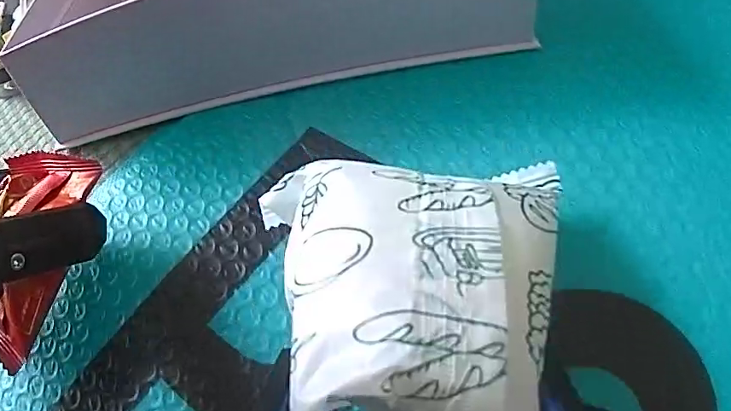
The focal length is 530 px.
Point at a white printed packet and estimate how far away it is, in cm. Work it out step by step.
Location: (418, 282)
Opposite edges: (291, 352), (544, 351)
Apparent size = √((544 - 291)² + (352 - 351)²) = 253 px
True size ≈ 5.2 cm
Distance = focal length × true size / apparent size = 530 × 5.2 / 253 = 10.9 cm
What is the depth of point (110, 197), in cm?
18.6
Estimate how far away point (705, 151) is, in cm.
18.4
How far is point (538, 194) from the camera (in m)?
0.131
